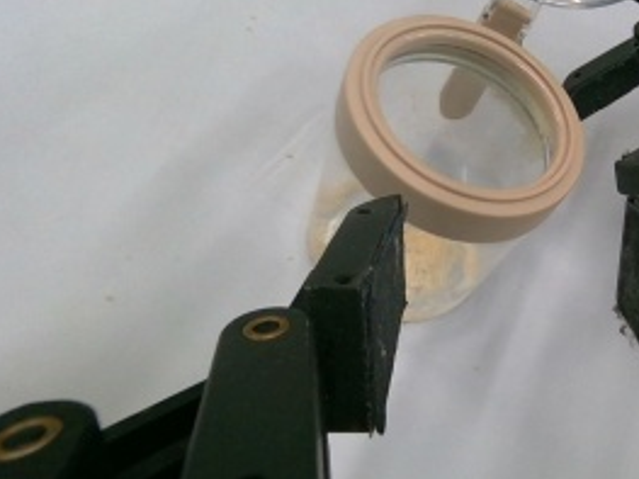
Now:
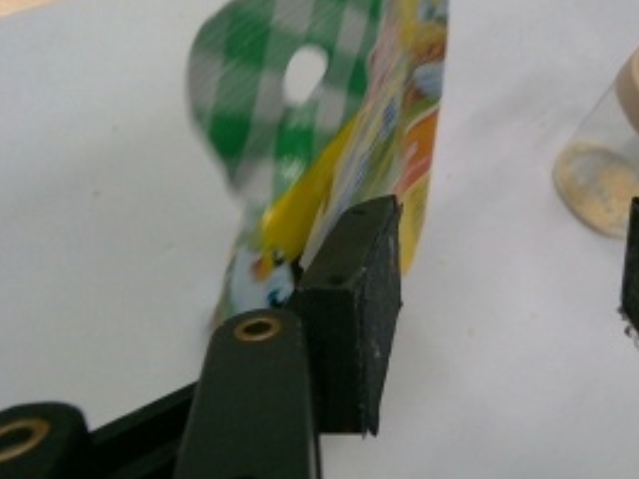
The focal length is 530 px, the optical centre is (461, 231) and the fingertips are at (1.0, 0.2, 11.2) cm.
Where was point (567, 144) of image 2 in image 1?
[319, 188]
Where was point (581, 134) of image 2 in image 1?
[335, 173]
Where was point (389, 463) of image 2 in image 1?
out of view
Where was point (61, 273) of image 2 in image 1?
out of view
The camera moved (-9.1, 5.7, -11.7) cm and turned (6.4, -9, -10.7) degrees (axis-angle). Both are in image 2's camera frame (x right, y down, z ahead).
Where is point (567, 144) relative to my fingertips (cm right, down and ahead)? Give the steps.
In image 1: (319, 188)
Lens distortion: small
Without the rotation = (319, 188) rotated by (-6.4, 9, 10.7) degrees = (410, 230)
Disparity in x = 410 - 567 = -157 px
Pixels from centre = 410 - 461 = -51 px
Depth = (focal length * move right - pixels from centre * move ahead) / disparity = (530 * (-9.1) - (-51) * (-11.7)) / (-157) = (-4823 - 596.7) / (-157) = -5419.7 / (-157) = 34.5 cm
Right of the camera = (x - centre x) * depth / focal length = (567 - 461) * 34.5 / 530 = 6.9 cm
Down from the camera = (y - centre y) * depth / focal length = (144 - 231) * 34.5 / 530 = -5.7 cm
Offset = (right, down, depth) - fingertips = (6.9, -5.7, 34.5) - (1.0, 0.2, 11.2) = (5.9, -5.9, 23.3) cm
Would the fingertips close on that exact spot? no
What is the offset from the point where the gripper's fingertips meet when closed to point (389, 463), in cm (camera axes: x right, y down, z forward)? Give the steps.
In image 1: out of view, so can't triangulate
Depth: about 22.5 cm
Right of the camera = (x - centre x) * depth / focal length = (389 - 461) * 22.5 / 530 = -3.1 cm
Down from the camera = (y - centre y) * depth / focal length = (463 - 231) * 22.5 / 530 = 9.8 cm
Offset = (right, down, depth) - fingertips = (-3.1, 9.8, 22.5) - (1.0, 0.2, 11.2) = (-4.1, 9.6, 11.3) cm
Would the fingertips close on that exact spot? no
